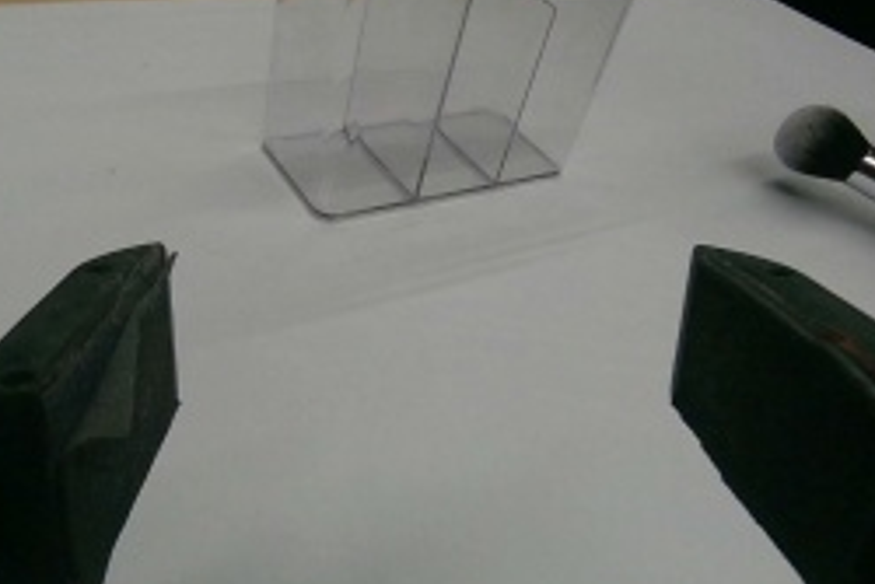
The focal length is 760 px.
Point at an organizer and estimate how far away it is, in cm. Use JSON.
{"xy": [449, 15], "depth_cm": 25.2}
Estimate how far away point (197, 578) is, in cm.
17.5
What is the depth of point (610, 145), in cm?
38.2
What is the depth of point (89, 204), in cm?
27.3
